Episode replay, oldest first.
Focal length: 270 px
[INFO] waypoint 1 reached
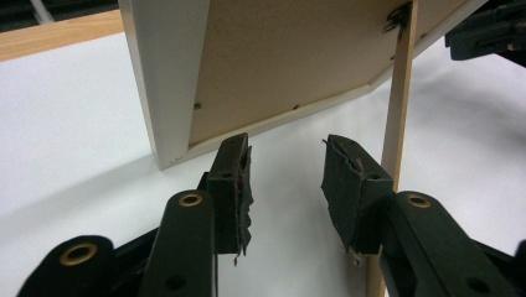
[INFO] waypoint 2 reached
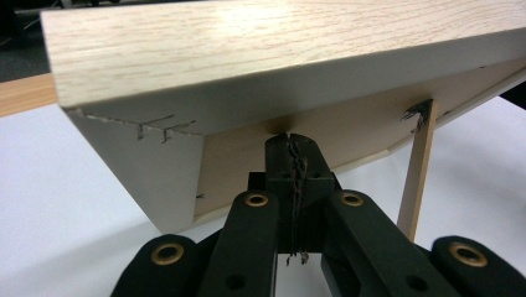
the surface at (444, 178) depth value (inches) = 11.5
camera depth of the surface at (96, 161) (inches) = 10.0
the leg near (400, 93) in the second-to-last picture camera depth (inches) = 6.5
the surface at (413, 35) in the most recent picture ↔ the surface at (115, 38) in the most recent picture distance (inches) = 3.7
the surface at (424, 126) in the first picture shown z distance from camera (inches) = 11.6
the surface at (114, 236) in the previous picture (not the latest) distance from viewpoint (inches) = 7.2
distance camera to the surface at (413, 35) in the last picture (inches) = 3.7
